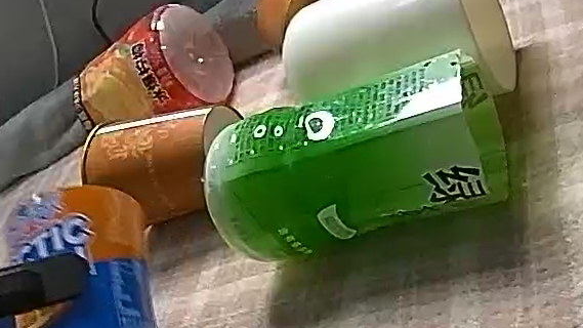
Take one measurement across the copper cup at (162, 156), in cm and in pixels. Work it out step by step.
Physical size ~ 5.7 cm
Endpoints: (155, 115), (173, 217)
Size in the image = sqrt((173 - 155)**2 + (217 - 115)**2) = 104 px
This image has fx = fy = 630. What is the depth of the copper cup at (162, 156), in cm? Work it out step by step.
Depth = focal length * physical size / size in the image = 630 * 5.7 / 104 = 34.5 cm
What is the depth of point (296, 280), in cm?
28.1
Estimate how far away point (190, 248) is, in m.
0.348
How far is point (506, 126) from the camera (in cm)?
27.1
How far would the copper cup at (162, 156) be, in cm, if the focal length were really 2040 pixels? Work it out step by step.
Depth = focal length * physical size / size in the image = 2040 * 5.7 / 104 = 111.8 cm
